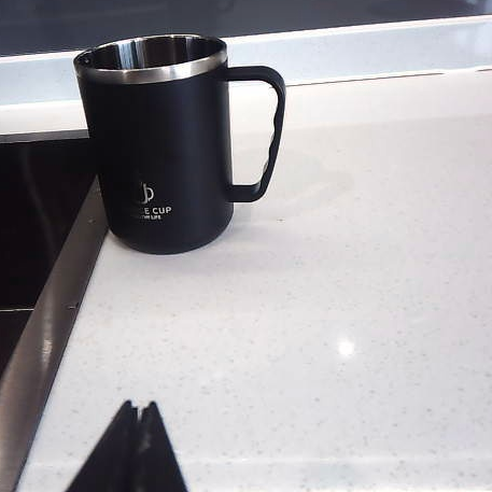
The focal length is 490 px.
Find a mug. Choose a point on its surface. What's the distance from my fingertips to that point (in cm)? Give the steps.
Where the fingertips would meet: at (142, 422), depth: about 9.6 cm
Mug: at (154, 90), depth: about 24.0 cm
Ahead = object depth - fingertip depth = 24.0 - 9.6 = 14.4 cm
Right of the fingertips: about -0.8 cm
Down from the fingertips: about -10.6 cm
Straight-line distance = sqrt(ahead^2 + right^2 + down^2) = sqrt(14.4^2 + (-0.8)^2 + (-10.6)^2) = 17.9 cm
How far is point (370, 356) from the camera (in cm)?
21.8
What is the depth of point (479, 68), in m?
0.555
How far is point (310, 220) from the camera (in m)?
0.318
